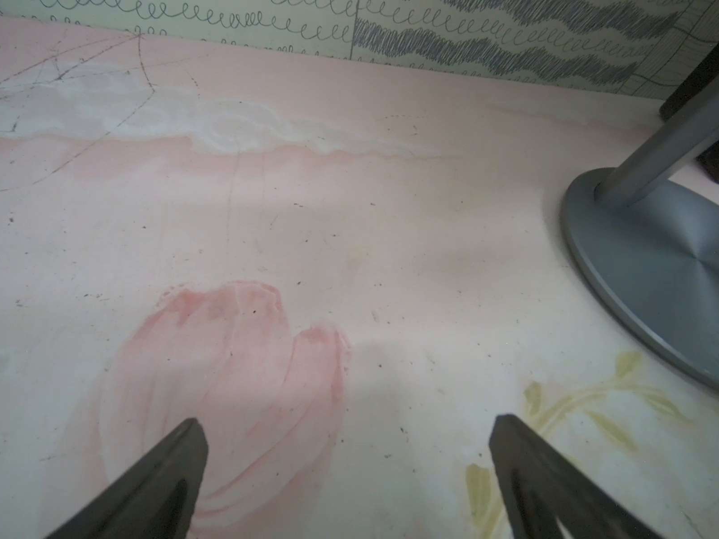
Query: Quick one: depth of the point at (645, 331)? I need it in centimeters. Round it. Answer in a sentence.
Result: Seen from the camera, the point at (645, 331) lies at a depth of 19 centimeters.
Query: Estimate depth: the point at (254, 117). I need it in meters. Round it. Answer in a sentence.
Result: Seen from the camera, the point at (254, 117) lies at a depth of 0.26 meters.
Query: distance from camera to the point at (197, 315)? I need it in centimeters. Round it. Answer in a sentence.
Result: Relative to the camera, the point at (197, 315) sits at a depth of 16 centimeters.
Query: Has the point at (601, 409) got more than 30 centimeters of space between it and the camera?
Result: nope
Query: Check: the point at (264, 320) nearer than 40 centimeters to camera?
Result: yep
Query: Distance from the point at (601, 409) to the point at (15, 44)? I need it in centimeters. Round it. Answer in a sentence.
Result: Measured point to point, the point at (15, 44) and the point at (601, 409) are 52 centimeters apart.
